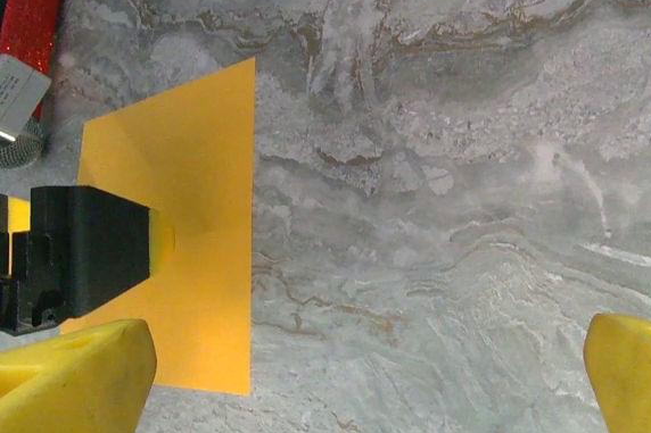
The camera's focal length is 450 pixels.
Left or right: which way must the jaws travel to line up with the sheet at (198, 227)? -> Left
